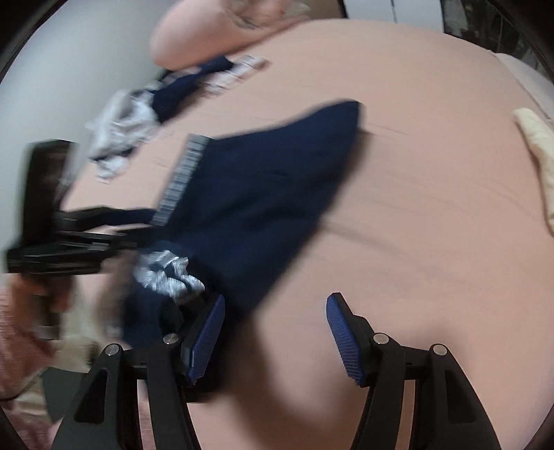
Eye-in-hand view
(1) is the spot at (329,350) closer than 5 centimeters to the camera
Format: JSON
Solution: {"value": false}
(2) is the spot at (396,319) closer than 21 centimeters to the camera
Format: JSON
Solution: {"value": true}
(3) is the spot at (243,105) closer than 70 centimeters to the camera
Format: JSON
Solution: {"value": true}
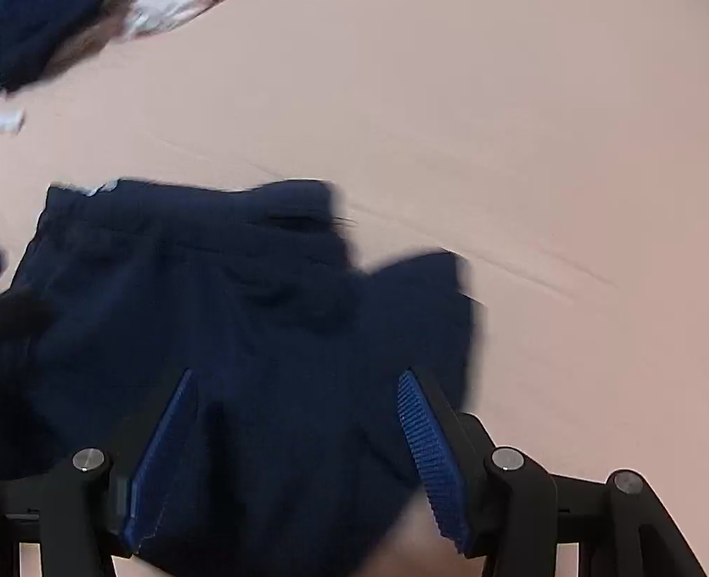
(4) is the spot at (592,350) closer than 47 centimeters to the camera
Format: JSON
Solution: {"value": true}
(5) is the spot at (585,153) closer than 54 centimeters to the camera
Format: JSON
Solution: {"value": true}
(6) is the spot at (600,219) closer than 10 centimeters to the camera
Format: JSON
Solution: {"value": false}
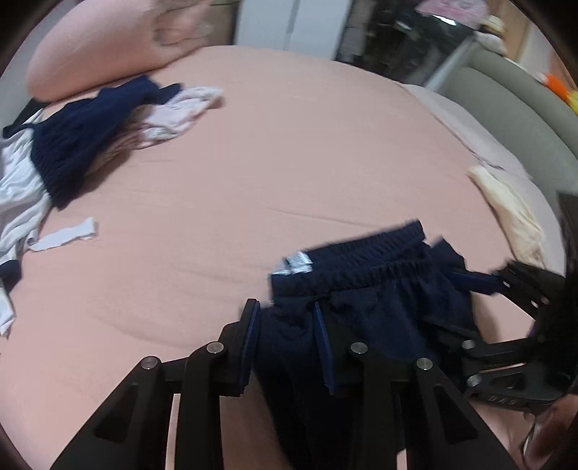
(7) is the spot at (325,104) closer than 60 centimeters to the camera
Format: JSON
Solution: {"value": true}
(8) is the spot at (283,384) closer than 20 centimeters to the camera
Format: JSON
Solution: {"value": true}
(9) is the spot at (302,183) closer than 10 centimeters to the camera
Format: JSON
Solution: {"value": false}
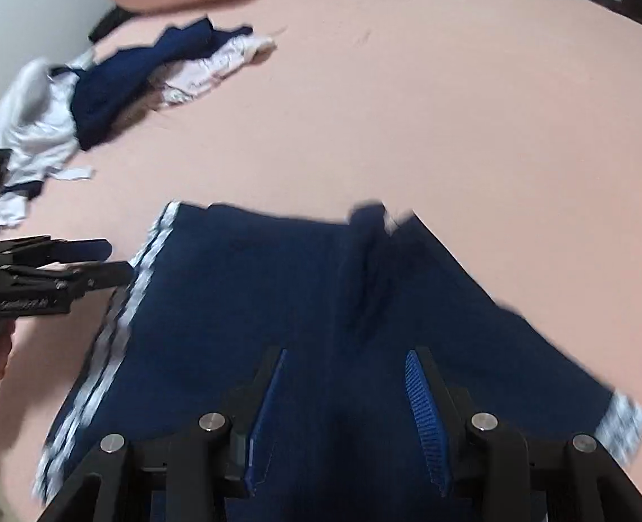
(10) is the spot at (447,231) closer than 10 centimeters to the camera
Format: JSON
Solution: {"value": false}
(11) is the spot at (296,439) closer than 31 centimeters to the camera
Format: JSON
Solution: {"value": true}
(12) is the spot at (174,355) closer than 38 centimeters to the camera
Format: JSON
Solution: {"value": true}
